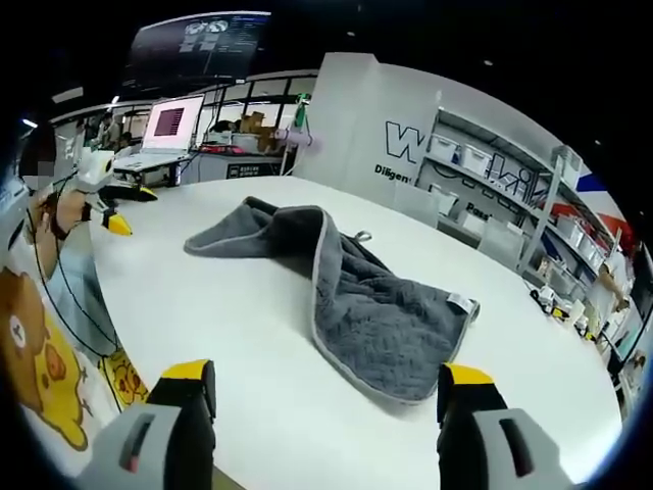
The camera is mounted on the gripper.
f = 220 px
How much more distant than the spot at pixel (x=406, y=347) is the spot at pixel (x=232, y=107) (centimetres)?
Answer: ~345cm
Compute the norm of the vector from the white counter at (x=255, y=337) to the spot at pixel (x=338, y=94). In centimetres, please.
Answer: ~313cm
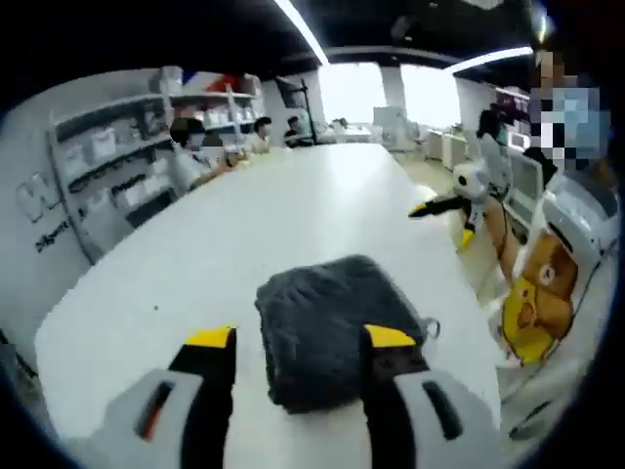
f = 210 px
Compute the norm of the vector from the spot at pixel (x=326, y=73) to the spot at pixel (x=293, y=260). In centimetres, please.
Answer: ~634cm
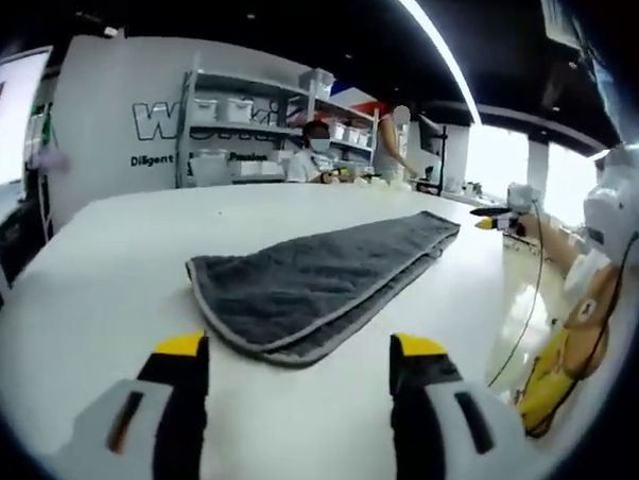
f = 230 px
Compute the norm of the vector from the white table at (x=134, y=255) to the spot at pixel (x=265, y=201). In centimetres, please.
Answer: ~51cm
